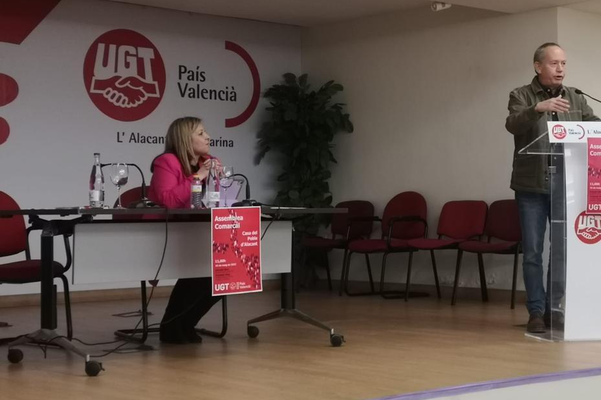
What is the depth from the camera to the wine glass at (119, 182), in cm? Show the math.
Opposite edges: (119, 163), (119, 206)
Physical span across the view: about 23.3 cm
Span in the image = 206 - 163 = 43 px
Focal length: about 890 px
Distance = focal length * physical span / span in the image = 890 * 23.3 / 43 = 482.3 cm
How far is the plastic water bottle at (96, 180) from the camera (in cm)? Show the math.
Opposite edges: (96, 152), (96, 208)
Physical span across the view: about 28.6 cm
Span in the image = 208 - 152 = 56 px
Distance = focal length * physical span / span in the image = 890 * 28.6 / 56 = 454.5 cm
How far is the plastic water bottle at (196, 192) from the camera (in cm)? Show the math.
Opposite edges: (196, 176), (196, 209)
Physical span across the view: about 17.6 cm
Span in the image = 209 - 176 = 33 px
Distance = focal length * physical span / span in the image = 890 * 17.6 / 33 = 474.7 cm
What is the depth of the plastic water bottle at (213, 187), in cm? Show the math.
Opposite edges: (213, 167), (211, 208)
Physical span across the view: about 22.2 cm
Span in the image = sqrt((213 - 211)^2 + (208 - 167)^2) = 41 px
Distance = focal length * physical span / span in the image = 890 * 22.2 / 41 = 481.9 cm
